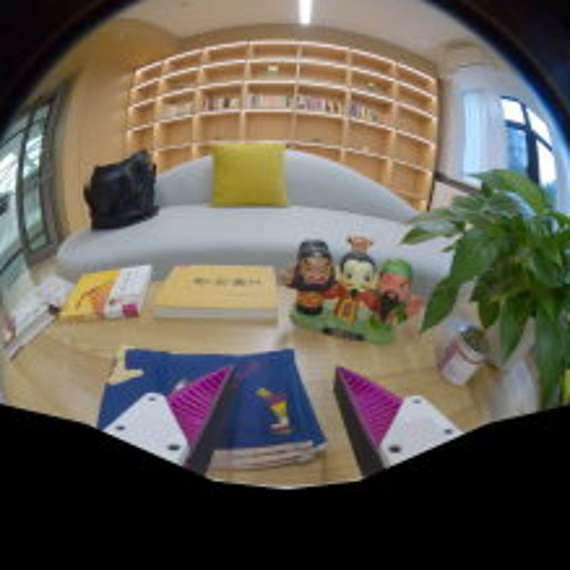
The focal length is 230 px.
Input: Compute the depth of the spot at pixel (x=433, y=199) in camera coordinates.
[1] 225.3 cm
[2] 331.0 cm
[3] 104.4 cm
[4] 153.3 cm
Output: [1]
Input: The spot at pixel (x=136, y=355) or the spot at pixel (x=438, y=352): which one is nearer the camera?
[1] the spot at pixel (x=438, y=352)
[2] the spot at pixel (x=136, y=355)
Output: [2]
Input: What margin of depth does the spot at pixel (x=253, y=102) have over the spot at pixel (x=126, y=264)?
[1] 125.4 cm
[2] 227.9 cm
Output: [1]
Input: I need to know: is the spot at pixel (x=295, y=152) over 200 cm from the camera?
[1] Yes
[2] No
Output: [2]
